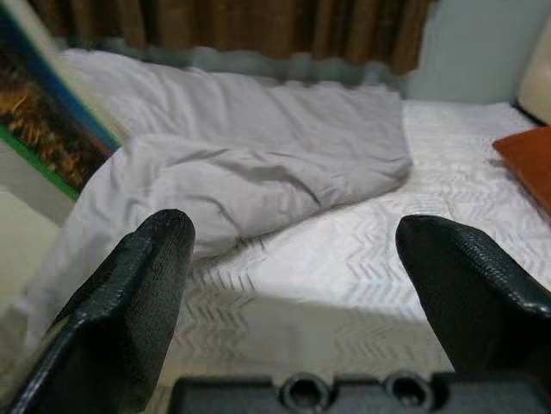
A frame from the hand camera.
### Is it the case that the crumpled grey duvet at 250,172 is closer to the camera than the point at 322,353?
No

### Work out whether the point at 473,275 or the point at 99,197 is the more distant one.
point at 99,197

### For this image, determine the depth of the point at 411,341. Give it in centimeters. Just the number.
49.2

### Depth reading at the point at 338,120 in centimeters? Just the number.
97.3

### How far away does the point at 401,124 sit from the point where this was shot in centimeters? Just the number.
97.7

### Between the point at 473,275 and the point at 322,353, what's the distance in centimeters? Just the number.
50.7

